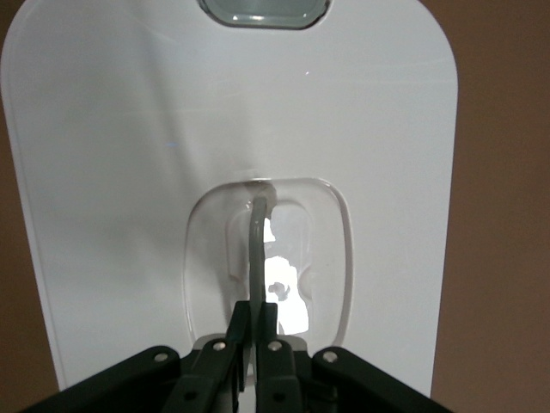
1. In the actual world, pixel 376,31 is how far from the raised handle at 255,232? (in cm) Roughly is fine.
14 cm.
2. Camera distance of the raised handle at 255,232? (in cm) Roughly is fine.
17 cm.
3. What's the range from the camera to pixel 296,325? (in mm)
227 mm.
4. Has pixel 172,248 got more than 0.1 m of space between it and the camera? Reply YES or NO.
YES.
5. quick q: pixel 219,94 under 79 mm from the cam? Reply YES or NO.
NO.
